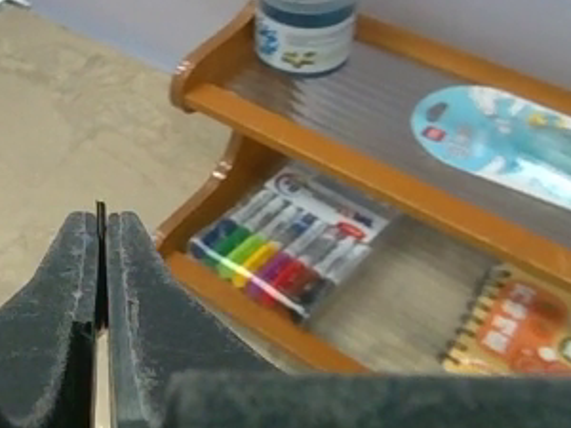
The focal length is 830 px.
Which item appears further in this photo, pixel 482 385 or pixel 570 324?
pixel 570 324

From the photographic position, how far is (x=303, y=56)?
21.46 inches

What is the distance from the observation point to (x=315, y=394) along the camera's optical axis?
36 millimetres

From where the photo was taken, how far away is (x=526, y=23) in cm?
55.9

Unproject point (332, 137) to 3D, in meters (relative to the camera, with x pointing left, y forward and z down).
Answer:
(-0.026, 0.522, -0.047)

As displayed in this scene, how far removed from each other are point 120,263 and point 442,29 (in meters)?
0.513

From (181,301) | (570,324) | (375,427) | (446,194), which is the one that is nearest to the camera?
(375,427)

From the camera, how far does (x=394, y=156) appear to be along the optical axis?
514 millimetres

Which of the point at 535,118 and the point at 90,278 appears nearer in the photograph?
the point at 90,278

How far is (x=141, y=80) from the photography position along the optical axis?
31.15 inches

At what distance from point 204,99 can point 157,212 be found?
0.169m

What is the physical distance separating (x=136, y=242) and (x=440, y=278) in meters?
0.542

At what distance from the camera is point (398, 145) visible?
52.0cm

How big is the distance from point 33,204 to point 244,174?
181 millimetres

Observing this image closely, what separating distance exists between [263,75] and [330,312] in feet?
0.591

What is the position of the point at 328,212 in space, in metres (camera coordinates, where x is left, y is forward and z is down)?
(-0.029, 0.643, -0.002)

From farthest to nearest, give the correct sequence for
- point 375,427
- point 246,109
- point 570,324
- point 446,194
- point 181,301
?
1. point 570,324
2. point 246,109
3. point 446,194
4. point 181,301
5. point 375,427

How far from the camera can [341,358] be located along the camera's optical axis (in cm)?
56.9

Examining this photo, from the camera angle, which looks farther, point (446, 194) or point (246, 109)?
point (246, 109)

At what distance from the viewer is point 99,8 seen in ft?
2.663

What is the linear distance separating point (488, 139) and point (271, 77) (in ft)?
0.459

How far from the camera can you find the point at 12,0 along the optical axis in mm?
892

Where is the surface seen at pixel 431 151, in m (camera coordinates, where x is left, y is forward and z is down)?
(-0.083, 0.515, -0.038)
